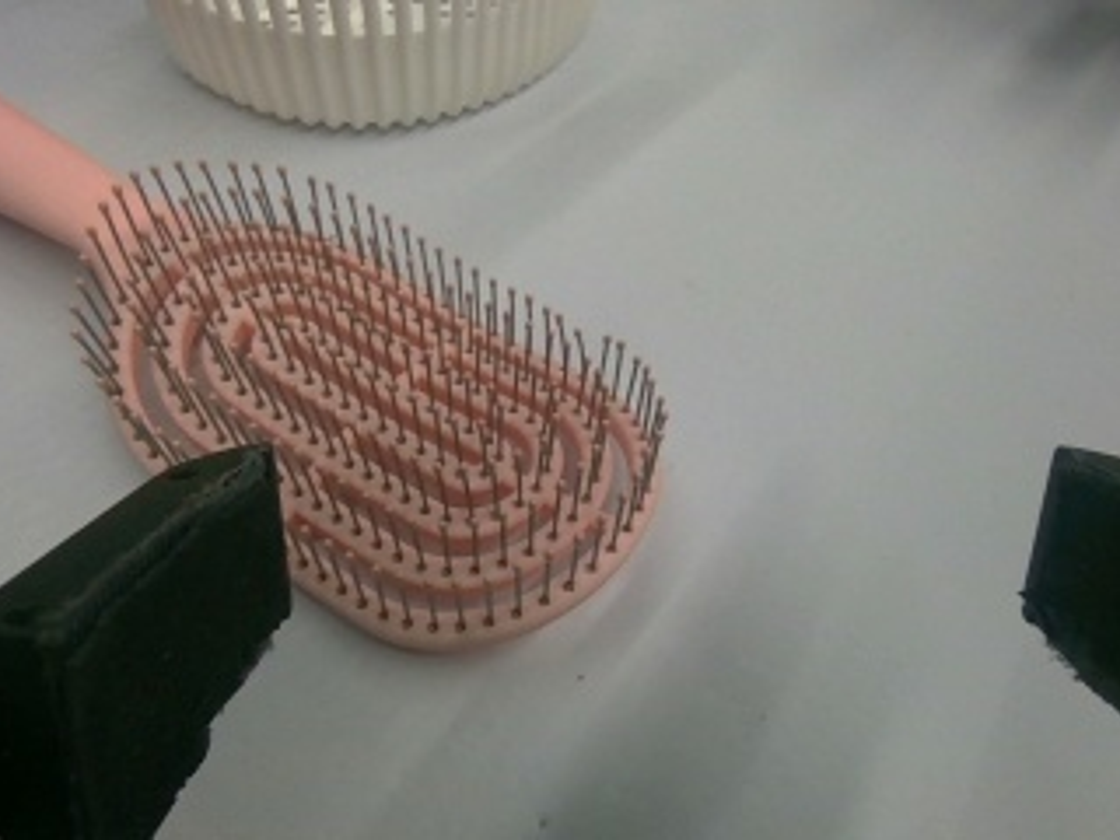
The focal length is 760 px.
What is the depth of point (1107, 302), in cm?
22.6
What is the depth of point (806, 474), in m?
0.178
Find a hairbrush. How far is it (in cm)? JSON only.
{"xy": [285, 327], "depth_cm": 17.1}
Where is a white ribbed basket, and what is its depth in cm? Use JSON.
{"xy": [337, 61], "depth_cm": 20.2}
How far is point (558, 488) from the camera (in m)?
0.156
